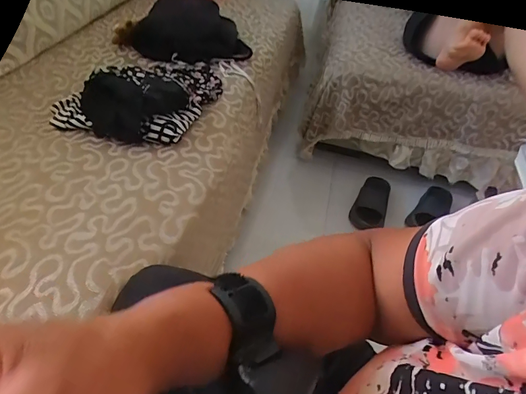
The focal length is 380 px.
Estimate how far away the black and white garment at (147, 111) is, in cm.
82.7
